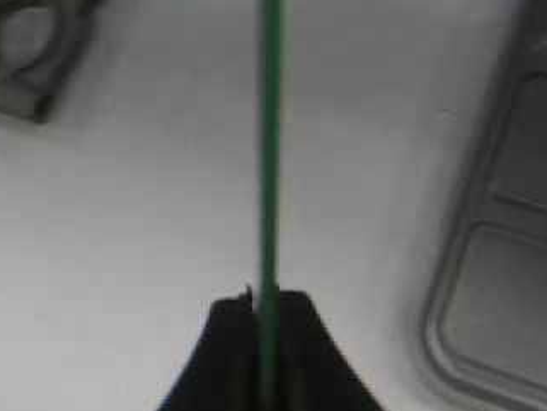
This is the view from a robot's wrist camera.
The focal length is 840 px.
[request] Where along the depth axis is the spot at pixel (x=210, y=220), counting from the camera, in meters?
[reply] 0.257 m
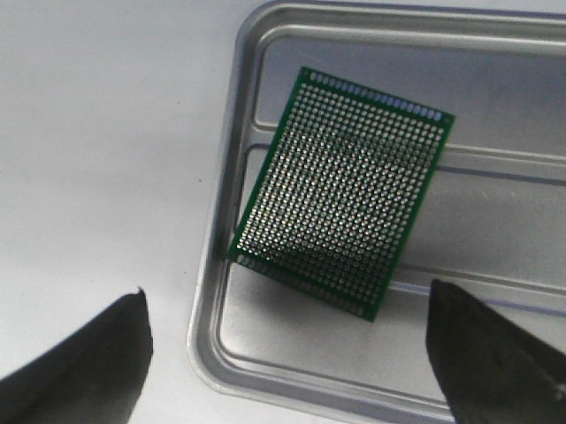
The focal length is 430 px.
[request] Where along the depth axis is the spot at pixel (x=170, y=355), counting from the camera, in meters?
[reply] 0.173 m
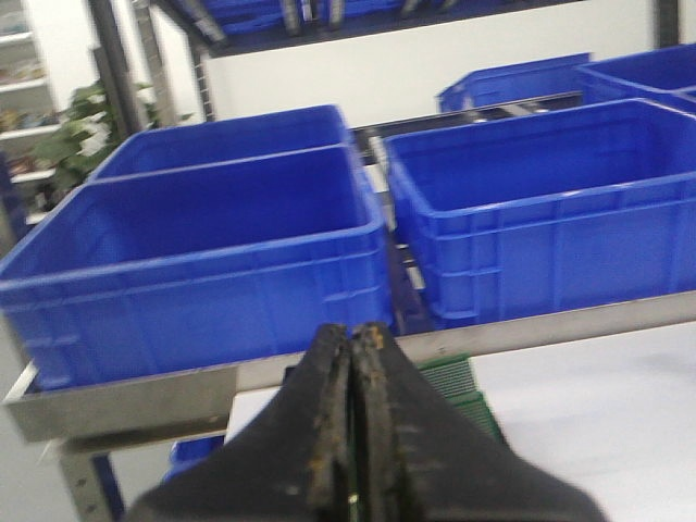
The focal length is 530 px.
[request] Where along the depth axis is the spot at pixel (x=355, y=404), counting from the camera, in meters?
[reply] 0.109 m
